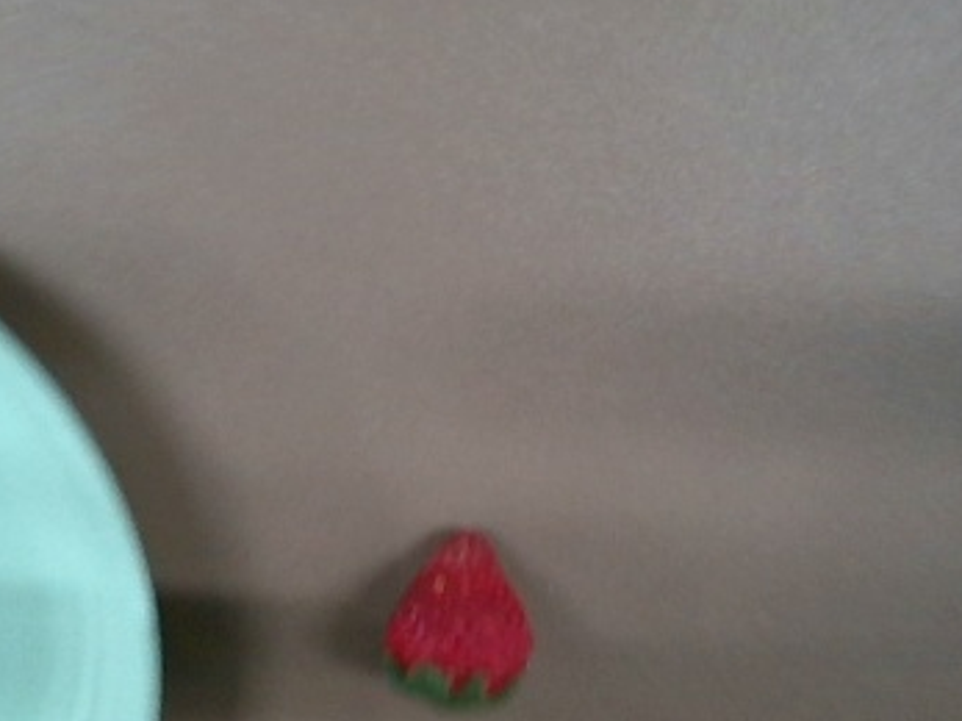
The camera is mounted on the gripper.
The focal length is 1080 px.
To grasp the small red strawberry, the gripper must open about 3.0 cm.
The small red strawberry sits 22.3 cm from the camera.
